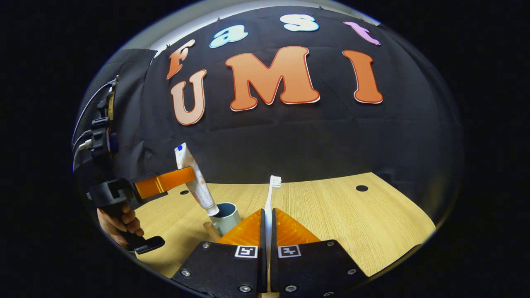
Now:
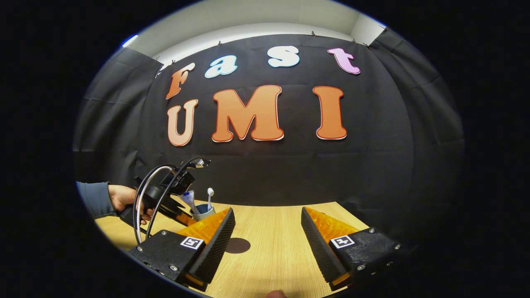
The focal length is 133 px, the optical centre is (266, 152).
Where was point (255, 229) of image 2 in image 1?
[299, 213]
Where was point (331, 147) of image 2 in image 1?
[369, 111]
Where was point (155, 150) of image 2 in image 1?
[163, 135]
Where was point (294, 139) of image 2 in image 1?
[331, 102]
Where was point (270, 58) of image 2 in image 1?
[285, 23]
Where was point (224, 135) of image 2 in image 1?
[246, 102]
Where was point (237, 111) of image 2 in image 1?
[259, 74]
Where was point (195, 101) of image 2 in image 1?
[203, 71]
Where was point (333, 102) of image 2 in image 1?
[365, 66]
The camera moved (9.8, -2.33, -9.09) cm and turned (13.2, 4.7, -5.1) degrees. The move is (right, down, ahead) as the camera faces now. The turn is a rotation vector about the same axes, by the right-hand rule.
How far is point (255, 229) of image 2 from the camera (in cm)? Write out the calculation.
Same point in image 1: (299, 213)
Lens distortion: too large to triangulate
Estimated depth ≈ 38.1 cm
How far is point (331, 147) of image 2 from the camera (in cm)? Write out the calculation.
Same point in image 1: (369, 111)
Lens distortion: too large to triangulate
Estimated depth ≈ 52.6 cm
